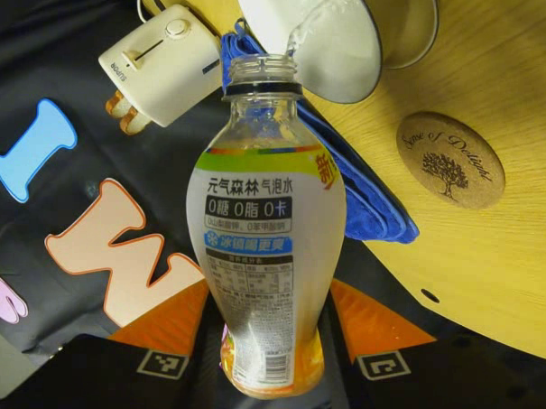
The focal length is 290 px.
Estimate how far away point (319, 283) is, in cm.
9.0
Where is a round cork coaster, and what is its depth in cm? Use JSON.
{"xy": [448, 155], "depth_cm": 17.4}
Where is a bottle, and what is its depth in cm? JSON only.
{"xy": [268, 191], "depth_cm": 8.0}
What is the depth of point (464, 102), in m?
0.133
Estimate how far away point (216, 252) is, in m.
0.083
